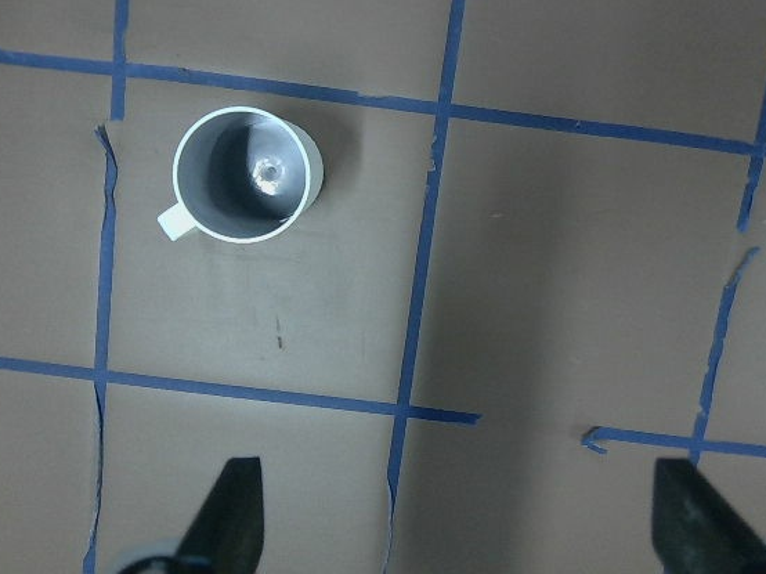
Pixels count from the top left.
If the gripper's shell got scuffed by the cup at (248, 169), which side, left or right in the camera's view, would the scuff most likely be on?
left
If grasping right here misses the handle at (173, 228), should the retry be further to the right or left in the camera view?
left
